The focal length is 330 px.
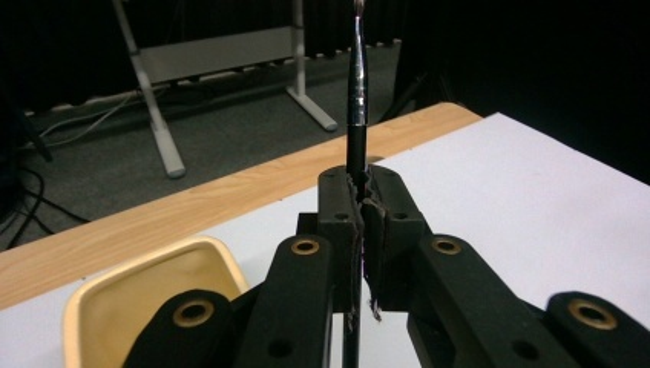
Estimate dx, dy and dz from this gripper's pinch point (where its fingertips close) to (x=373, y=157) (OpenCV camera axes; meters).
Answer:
(0.060, -0.046, 0.365)

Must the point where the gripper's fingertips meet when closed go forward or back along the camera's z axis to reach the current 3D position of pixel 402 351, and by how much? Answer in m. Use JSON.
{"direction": "forward", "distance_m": 0.142}

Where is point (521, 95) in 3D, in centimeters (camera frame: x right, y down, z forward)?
(64.3, -28.9, 108.1)

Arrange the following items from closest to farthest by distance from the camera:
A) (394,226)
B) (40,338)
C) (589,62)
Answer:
(394,226), (40,338), (589,62)

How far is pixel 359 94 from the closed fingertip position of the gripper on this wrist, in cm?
3.7

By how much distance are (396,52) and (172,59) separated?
160.7 centimetres

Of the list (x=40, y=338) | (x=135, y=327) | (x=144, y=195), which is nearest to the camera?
(x=135, y=327)

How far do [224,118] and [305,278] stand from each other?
1780 mm

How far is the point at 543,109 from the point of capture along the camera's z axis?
1014mm

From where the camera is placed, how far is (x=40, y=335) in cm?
26.0

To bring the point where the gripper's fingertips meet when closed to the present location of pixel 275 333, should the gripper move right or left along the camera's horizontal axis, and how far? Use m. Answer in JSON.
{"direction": "left", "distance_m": 0.017}

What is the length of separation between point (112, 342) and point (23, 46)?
199.3 centimetres

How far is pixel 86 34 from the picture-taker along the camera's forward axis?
1.619 metres

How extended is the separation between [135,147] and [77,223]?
1.507 ft

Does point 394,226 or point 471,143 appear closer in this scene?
point 394,226

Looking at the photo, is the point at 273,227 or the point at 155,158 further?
the point at 155,158

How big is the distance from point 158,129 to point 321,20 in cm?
123.7

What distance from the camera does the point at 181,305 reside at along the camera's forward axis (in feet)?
0.193

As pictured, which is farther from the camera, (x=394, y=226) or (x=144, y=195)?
(x=144, y=195)

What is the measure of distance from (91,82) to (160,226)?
6.010 feet

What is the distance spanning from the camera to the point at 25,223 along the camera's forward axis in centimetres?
117.3

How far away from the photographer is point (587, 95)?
0.870 metres

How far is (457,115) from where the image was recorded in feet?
1.877

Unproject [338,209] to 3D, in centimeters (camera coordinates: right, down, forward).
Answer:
(0.3, 0.6, 8.4)

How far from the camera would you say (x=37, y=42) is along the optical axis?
154.7cm

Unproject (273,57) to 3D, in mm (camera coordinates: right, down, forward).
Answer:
(-262, -647, 1694)

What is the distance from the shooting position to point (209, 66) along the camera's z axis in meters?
1.560
